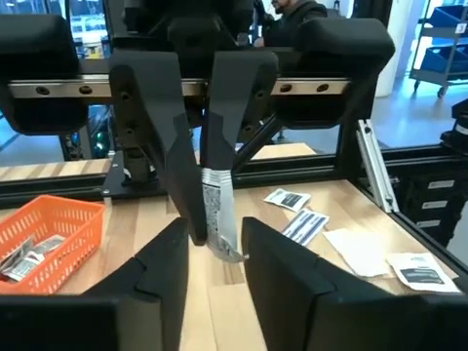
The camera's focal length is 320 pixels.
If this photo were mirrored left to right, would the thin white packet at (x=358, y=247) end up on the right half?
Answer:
No
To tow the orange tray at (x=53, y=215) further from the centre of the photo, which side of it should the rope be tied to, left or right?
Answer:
Left
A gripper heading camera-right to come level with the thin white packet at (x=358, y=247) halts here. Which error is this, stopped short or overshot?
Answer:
Stopped short
